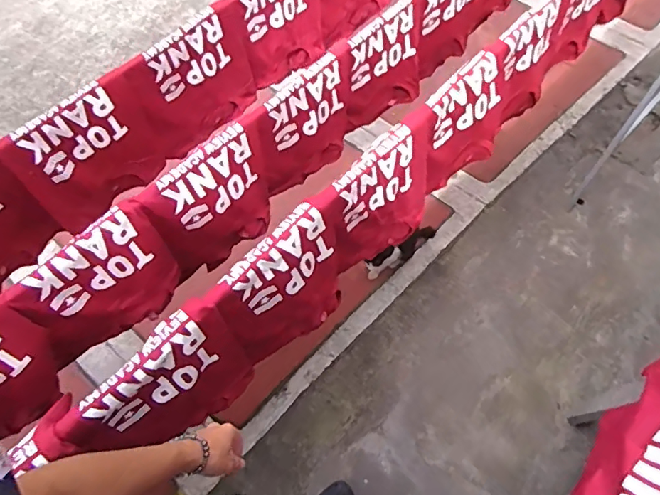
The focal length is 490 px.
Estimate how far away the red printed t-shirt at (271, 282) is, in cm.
108.7
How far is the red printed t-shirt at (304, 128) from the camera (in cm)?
131.1
